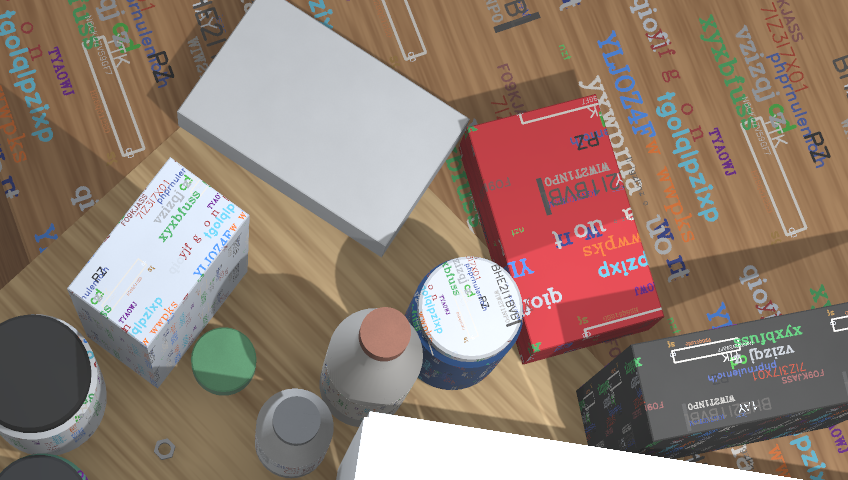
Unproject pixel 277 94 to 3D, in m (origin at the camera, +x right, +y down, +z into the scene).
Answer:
(-0.101, -0.100, 1.500)

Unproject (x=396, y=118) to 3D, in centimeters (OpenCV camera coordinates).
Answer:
(-1.9, -8.4, 150.4)

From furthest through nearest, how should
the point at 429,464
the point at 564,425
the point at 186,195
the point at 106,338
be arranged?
1. the point at 564,425
2. the point at 106,338
3. the point at 186,195
4. the point at 429,464

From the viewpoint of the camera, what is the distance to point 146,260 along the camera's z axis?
1320mm

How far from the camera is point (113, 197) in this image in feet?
4.980

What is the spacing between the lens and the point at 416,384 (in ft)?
4.955

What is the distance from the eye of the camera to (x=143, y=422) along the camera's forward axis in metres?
1.489

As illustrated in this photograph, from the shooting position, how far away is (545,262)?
58.02 inches

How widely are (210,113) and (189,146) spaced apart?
0.046m

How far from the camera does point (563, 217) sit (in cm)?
148.1

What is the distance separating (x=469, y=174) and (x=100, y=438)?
31.4cm

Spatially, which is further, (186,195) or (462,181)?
(462,181)

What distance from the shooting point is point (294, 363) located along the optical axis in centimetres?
150.6

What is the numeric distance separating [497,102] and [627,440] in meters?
0.300

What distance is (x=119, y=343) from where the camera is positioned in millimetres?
1394

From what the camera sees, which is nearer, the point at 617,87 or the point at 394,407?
the point at 394,407

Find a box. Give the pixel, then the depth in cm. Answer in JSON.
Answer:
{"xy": [722, 386], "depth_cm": 130.7}

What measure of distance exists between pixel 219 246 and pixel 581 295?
27.5 cm
